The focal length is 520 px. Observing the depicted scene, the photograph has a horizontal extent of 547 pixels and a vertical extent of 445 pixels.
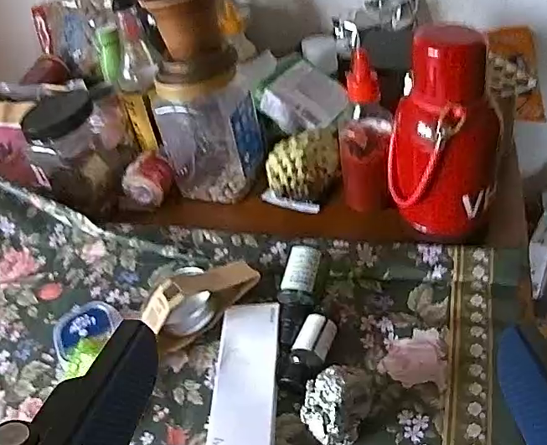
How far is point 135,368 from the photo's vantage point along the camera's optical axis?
101 millimetres

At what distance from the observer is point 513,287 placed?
426mm

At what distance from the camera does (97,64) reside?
2.679 ft

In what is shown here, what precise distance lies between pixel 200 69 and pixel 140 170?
0.149 metres

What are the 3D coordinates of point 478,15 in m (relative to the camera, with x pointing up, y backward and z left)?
(0.299, -0.660, -0.293)

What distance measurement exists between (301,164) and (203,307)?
18.8cm

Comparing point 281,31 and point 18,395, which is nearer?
point 18,395

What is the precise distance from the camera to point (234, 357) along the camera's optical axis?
0.422m

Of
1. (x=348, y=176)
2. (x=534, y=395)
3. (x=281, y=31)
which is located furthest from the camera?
(x=281, y=31)

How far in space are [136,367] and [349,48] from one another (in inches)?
26.05

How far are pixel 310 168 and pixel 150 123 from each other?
0.718 ft

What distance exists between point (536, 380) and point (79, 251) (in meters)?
0.560

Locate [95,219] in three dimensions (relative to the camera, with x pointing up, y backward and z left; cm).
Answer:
(0.2, -58.9, 21.3)

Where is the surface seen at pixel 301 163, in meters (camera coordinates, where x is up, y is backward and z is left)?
(0.062, -0.543, -0.029)

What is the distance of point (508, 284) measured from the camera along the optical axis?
16.92 inches

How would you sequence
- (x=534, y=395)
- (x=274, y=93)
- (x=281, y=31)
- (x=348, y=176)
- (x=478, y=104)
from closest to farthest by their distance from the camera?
(x=534, y=395) → (x=478, y=104) → (x=348, y=176) → (x=274, y=93) → (x=281, y=31)

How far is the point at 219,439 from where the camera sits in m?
0.370

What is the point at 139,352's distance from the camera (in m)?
0.103

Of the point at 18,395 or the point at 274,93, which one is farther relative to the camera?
the point at 274,93

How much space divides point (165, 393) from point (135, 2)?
0.425 metres

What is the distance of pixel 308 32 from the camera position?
75.2cm

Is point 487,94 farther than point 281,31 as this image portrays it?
No

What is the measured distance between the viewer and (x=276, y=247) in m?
0.513
